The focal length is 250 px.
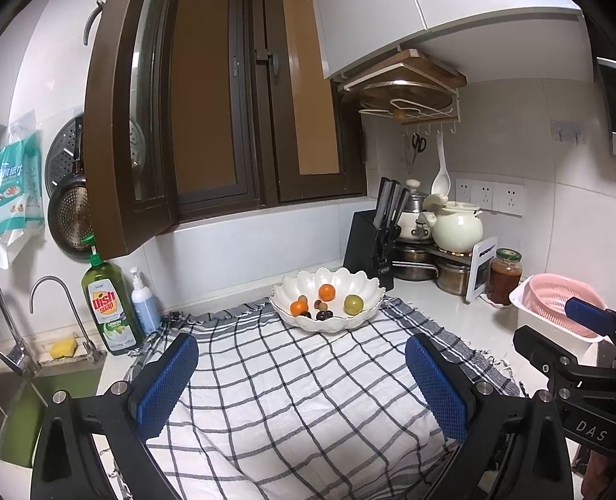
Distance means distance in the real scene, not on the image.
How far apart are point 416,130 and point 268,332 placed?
769mm

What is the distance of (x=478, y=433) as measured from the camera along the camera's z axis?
0.04m

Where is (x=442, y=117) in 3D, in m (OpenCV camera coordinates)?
(0.412, -0.409, 0.614)

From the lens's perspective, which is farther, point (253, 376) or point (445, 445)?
point (253, 376)

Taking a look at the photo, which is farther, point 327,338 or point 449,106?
point 449,106

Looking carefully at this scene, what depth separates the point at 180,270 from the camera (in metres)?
0.61

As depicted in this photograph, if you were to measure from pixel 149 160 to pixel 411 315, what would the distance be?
0.75m

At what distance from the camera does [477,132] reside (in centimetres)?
61.2

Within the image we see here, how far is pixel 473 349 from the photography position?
413 millimetres

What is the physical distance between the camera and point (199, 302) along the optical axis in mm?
642

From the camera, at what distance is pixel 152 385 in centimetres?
6.5

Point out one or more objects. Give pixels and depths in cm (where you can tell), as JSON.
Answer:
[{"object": "green fruit", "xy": [354, 304], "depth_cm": 58.7}, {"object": "sink", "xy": [14, 411]}, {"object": "white scalloped bowl", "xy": [368, 290], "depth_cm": 65.2}, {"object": "checked cloth", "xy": [288, 378], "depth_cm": 41.6}, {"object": "white tub", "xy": [547, 330]}, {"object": "knife block", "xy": [372, 247], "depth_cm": 66.1}]

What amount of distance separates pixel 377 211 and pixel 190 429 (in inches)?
24.42

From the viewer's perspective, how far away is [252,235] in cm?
69.3

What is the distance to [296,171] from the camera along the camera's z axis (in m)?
0.78

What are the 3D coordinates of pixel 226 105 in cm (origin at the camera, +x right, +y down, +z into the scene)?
(-26.5, -48.5, 70.5)

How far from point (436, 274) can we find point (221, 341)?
2.103 feet

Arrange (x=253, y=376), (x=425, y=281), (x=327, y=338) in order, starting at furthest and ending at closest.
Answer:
1. (x=425, y=281)
2. (x=327, y=338)
3. (x=253, y=376)
